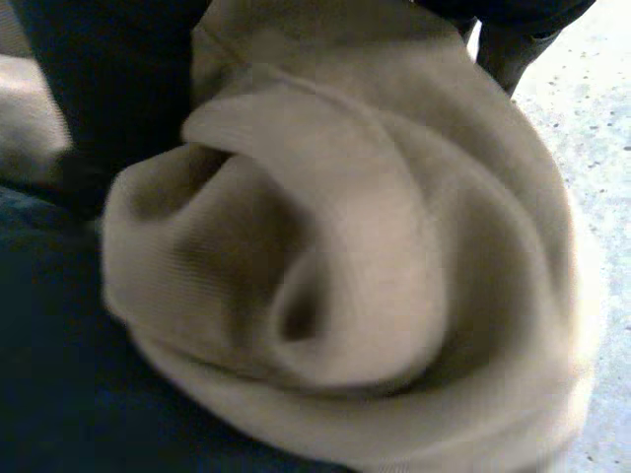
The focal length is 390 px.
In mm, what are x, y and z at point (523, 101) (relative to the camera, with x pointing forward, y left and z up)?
(519, -284, 177)

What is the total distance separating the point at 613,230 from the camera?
465 mm

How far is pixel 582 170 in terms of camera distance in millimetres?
486

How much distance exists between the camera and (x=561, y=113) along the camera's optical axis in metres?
0.51

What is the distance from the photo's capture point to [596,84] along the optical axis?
1.668 feet

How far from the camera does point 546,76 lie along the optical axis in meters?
0.52

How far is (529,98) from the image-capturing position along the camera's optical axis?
20.41 inches

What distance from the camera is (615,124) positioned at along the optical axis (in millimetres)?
492

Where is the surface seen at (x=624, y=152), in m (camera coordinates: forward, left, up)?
(0.483, -0.393, 0.102)

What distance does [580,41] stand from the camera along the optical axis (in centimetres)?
52.4

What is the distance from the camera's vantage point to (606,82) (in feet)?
1.66

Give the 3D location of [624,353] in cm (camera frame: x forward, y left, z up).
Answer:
(43.7, -35.5, -13.6)
